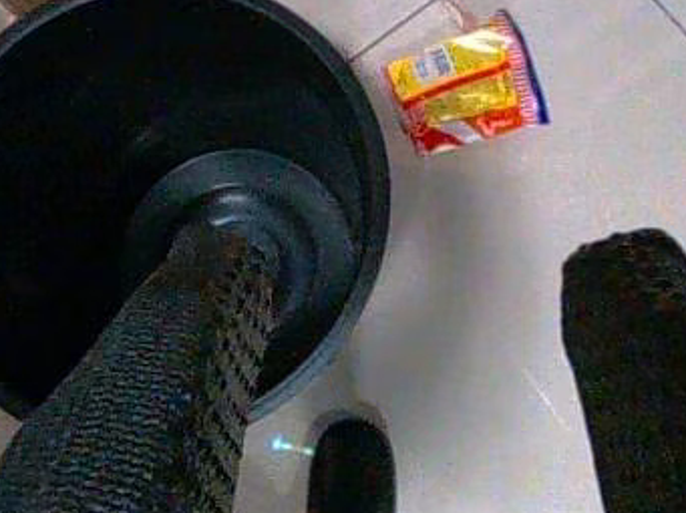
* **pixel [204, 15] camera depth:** 19 in
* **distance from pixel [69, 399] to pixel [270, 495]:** 25 in
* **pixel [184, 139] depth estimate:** 26 in
